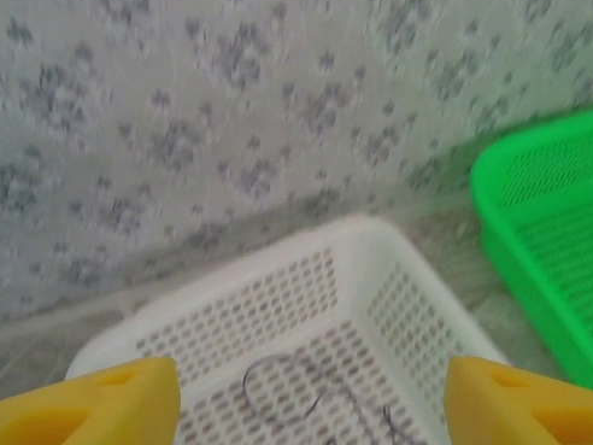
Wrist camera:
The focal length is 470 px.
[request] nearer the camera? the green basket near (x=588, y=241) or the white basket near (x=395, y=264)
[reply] the white basket
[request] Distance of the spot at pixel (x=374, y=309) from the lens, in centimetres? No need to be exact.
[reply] 42 cm
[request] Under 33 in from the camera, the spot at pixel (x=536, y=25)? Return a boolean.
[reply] true
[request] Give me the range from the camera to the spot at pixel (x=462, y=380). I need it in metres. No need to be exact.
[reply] 0.08 m
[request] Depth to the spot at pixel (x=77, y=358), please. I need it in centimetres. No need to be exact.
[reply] 32 cm
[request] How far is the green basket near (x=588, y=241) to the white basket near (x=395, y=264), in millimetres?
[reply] 245 mm
